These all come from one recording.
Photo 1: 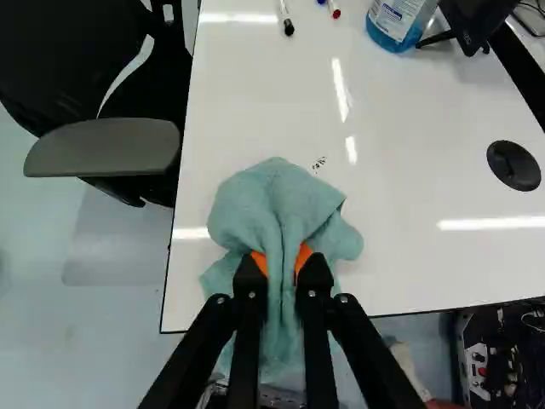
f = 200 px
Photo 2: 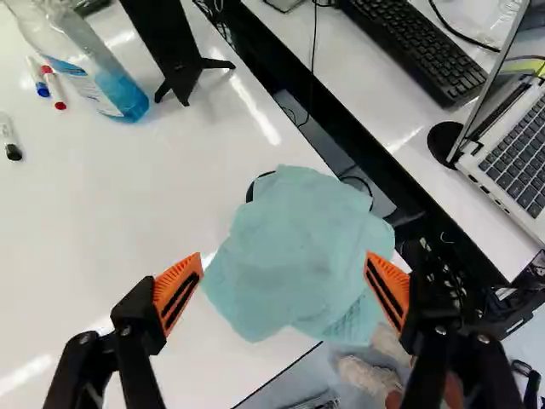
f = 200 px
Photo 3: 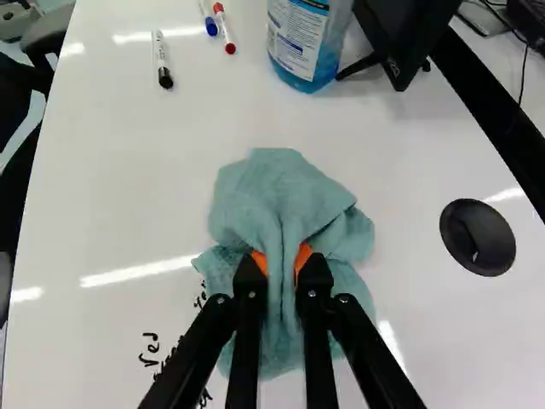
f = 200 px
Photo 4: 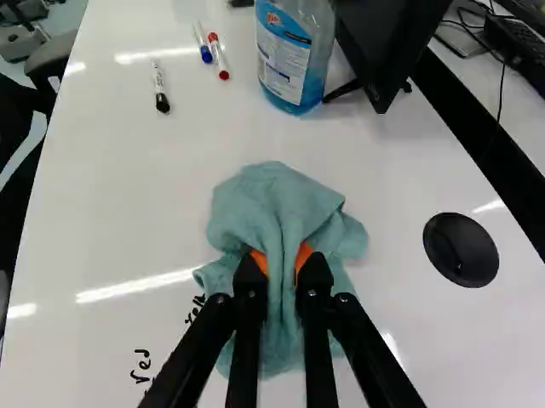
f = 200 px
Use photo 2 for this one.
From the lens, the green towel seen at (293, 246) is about 232 millimetres away.
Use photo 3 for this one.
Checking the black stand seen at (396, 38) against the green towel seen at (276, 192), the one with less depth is the green towel.
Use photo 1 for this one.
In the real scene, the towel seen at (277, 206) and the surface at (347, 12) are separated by 512 millimetres, point to point.
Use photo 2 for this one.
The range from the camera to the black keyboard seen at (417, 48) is 338 millimetres.
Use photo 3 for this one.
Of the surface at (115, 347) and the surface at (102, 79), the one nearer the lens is the surface at (115, 347).
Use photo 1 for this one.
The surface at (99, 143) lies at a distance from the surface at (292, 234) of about 332 millimetres.
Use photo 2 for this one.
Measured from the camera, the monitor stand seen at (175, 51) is 251 millimetres away.
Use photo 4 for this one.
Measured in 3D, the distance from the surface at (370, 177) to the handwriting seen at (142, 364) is 326 millimetres.
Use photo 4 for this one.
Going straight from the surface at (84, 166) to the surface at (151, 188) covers 106 millimetres.
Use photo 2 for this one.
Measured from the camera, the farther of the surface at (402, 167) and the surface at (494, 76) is the surface at (402, 167).
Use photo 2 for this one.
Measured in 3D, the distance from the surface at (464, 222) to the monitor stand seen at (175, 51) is 448 millimetres.
